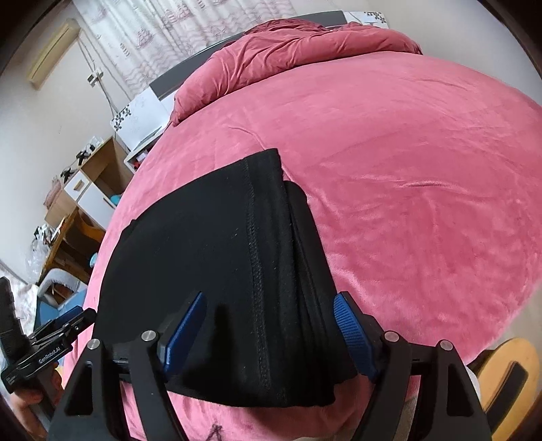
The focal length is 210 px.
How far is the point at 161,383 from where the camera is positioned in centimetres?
4.7

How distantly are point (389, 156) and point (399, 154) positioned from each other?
1.7 centimetres

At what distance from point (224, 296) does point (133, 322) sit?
0.104 meters

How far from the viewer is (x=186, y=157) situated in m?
0.466

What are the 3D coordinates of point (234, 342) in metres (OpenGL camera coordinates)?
(-0.022, -0.064, -0.115)

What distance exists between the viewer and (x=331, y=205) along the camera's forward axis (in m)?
0.214

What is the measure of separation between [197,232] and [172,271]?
0.041m

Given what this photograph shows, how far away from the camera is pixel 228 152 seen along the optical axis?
37.6 cm

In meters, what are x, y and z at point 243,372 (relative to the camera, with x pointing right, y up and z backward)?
(-0.015, -0.078, -0.102)

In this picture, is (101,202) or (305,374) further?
(101,202)

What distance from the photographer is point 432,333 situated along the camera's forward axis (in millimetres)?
109

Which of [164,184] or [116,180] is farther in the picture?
[116,180]

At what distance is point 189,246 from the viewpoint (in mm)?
173

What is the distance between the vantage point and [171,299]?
150 mm

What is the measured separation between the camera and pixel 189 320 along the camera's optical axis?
3.46 inches

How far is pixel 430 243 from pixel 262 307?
6.21 inches

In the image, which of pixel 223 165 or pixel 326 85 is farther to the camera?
pixel 326 85

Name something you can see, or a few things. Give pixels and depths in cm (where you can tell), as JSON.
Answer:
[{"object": "yellow stool", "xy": [508, 373]}, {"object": "pants", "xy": [210, 244], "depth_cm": 16.5}]
